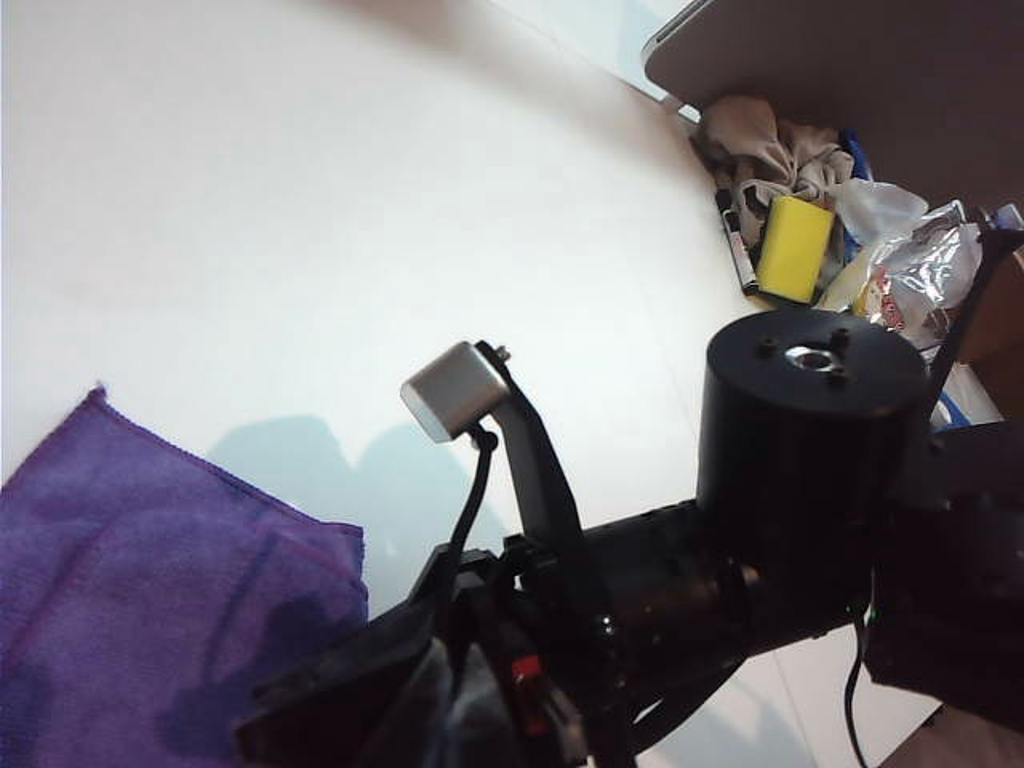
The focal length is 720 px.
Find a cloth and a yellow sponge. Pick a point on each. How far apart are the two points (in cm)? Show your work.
Cloth: pixel (759, 156), depth ≈ 83.0 cm
Yellow sponge: pixel (797, 231), depth ≈ 79.9 cm
Offset across the image ≈ 9.8 cm
Depth offset = 83.0 - 79.9 = 3.1 cm
Distance = √(offset across the image² + depth offset²) = √(9.8² + 3.1²) = 10.3 cm
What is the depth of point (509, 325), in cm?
48.6
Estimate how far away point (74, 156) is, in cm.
31.8
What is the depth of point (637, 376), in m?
0.574
